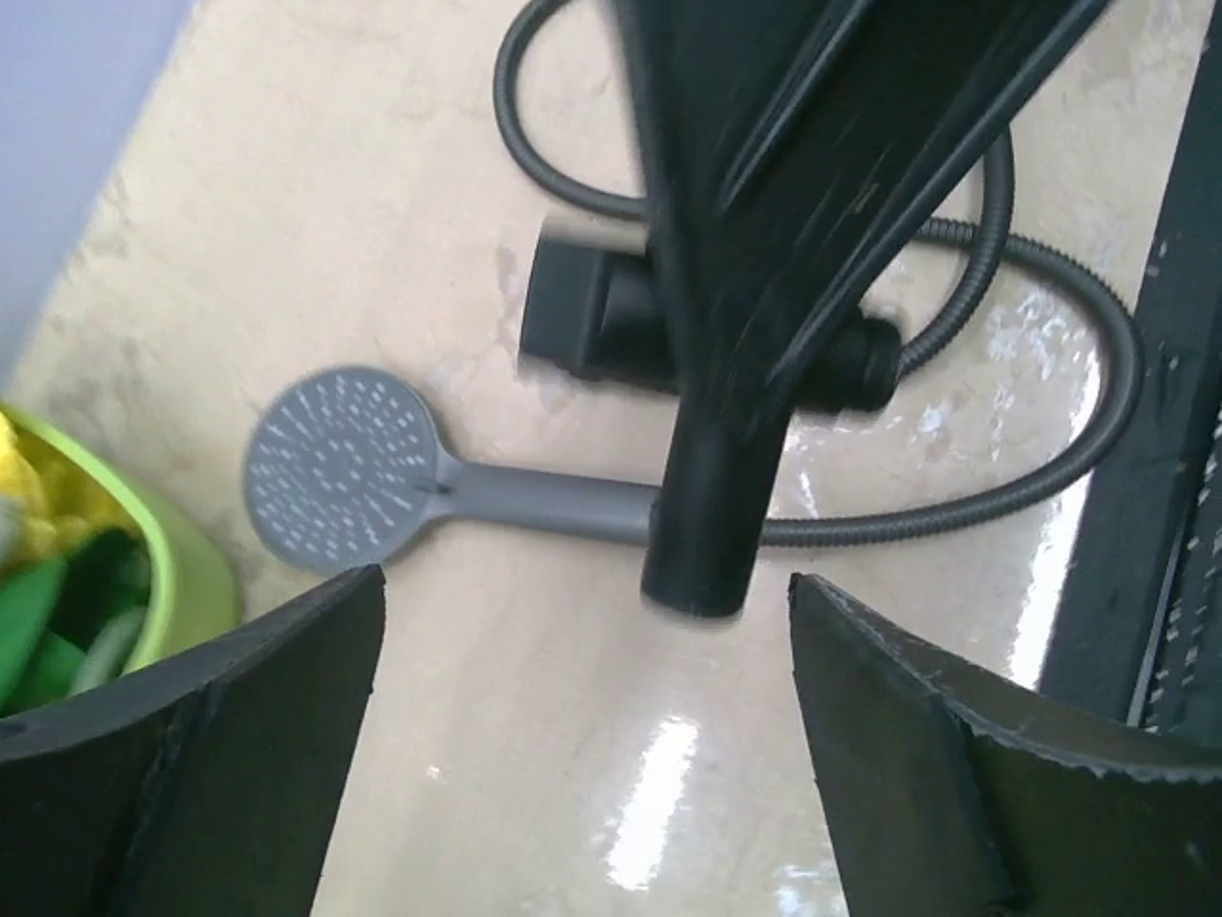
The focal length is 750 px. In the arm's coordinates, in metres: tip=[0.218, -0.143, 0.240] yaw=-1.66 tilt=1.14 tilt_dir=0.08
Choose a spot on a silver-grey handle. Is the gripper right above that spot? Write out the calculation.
Silver-grey handle: at (566, 505)
Spot straight below the gripper: (755, 636)
Gap right in the picture ≈ -0.086 m
Gap up in the picture ≈ 0.064 m
Picture right, in the arm's axes = (cos(yaw), sin(yaw)) = (cos(-1.66), sin(-1.66)) = (-0.089, -0.996)
Picture up, in the arm's axes = (-sin(yaw), cos(yaw)) = (0.996, -0.089)
Move = gap right × picture right + gap up × picture up = -0.086 × (-0.089, -0.996) + 0.064 × (0.996, -0.089) = (0.071, 0.080) m
Goal = tip + move = (0.218, -0.143) + (0.071, 0.080) = (0.289, -0.063) m
Length of the move = √(0.071² + 0.080²) = 0.107 m
Lined up (within 0.02 m)? 0.107 ≥ 0.02, so no
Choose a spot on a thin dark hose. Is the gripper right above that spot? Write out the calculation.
Thin dark hose: at (986, 243)
Spot straight below the gripper: (755, 636)
Gap right in the picture ≈ 0.120 m
Gap up in the picture ≈ 0.177 m
Picture right, in the arm's axes = (cos(yaw), sin(yaw)) = (cos(-1.66), sin(-1.66)) = (-0.089, -0.996)
Picture up, in the arm's axes = (-sin(yaw), cos(yaw)) = (0.996, -0.089)
Move = gap right × picture right + gap up × picture up = 0.120 × (-0.089, -0.996) + 0.177 × (0.996, -0.089) = (0.166, -0.135) m
Goal = tip + move = (0.218, -0.143) + (0.166, -0.135) = (0.384, -0.278) m
Length of the move = √(0.166² + (-0.135)²) = 0.214 m
Lined up (within 0.02 m)? 0.214 ≥ 0.02, so no
